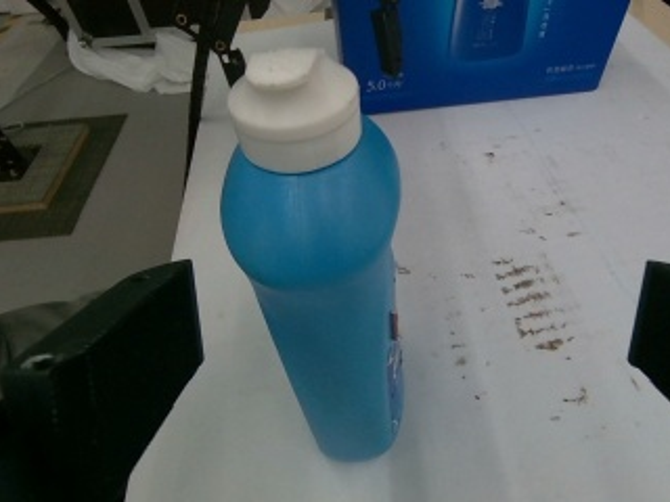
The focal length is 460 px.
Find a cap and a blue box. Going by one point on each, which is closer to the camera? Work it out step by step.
Cap: pixel (294, 105), depth ≈ 10.3 cm
Blue box: pixel (436, 53), depth ≈ 39.4 cm
Comparison: 10.3 < 39.4
Closer to the camera: cap
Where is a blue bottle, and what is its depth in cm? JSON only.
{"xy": [313, 180], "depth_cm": 11.3}
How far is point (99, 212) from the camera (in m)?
1.30
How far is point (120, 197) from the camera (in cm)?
133.7
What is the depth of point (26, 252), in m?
1.22
